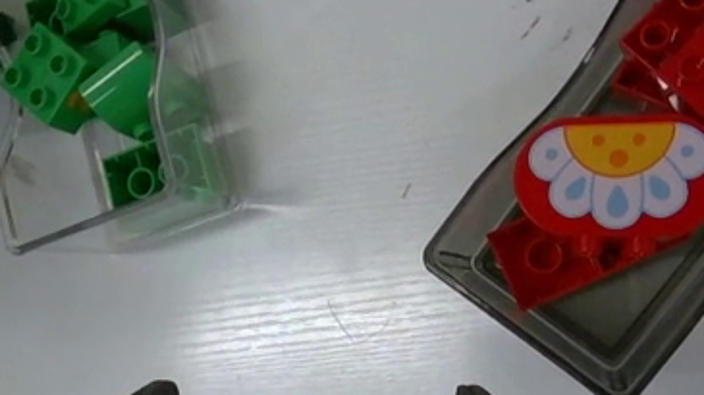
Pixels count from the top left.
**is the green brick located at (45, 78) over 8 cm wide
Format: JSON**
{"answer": false}

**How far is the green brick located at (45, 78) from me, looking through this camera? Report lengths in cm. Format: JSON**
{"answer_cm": 31.0}

